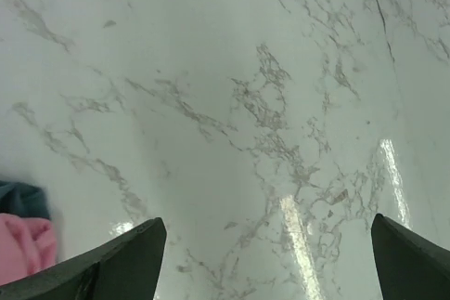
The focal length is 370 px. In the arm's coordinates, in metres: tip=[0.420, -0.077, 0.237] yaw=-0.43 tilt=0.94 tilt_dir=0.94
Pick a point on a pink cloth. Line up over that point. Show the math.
Pink cloth: pixel (11, 247)
Spot straight below the gripper: (209, 207)
Error right in the picture ~ -0.155 m
Error up in the picture ~ -0.026 m
Picture right, in the arm's axes = (cos(yaw), sin(yaw)) = (cos(-0.43), sin(-0.43)) = (0.909, -0.417)
Picture up, in the arm's axes = (-sin(yaw), cos(yaw)) = (0.417, 0.909)
Move = error right * picture right + error up * picture up = -0.155 * (0.909, -0.417) + (-0.026) * (0.417, 0.909) = (-0.152, 0.041) m
New position = tip + move = (0.420, -0.077) + (-0.152, 0.041) = (0.268, -0.036) m
Length of the move = sqrt((-0.152)**2 + 0.041**2) = 0.157 m
Already lined up (within 0.02 m)? 0.157 >= 0.02, so no
